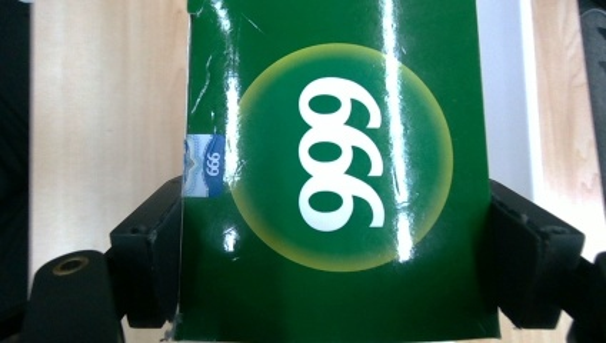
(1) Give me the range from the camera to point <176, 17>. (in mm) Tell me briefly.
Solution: Maybe 300 mm.
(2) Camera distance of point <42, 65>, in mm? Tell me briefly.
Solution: Estimated at 276 mm.
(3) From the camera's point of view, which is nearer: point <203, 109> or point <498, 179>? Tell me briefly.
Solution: Point <203, 109> sits closer.
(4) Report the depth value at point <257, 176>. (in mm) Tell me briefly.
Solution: It's about 78 mm away.
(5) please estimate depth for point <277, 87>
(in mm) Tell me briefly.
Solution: Maybe 80 mm.
